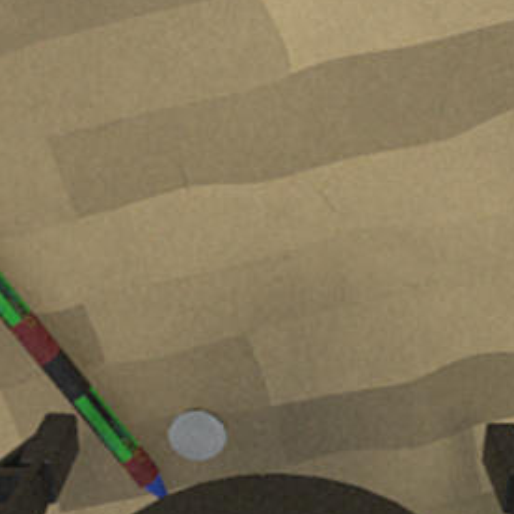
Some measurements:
(1) Check the distance from my fingertips to the coin.
a) 5.3 centimetres
b) 8.1 centimetres
Solution: a
(2) Is the arm lined up on the pen, give or take 3 centimetres?
a) No
b) Yes
Solution: a
(3) Teleop check — nudging the hand 6 centimetres forward, would it still be short of the pen?
a) No
b) Yes
Solution: a
(4) How far is point (x=324, y=388) displaced sideways from the gripper fingers? I need it in cm.
Solution: 1.4 centimetres to the right
(5) tcp to point (x=324, y=388) along the approach axis, how far
a) 1.5 centimetres
b) 3.8 centimetres
c) 2.4 centimetres
Solution: b
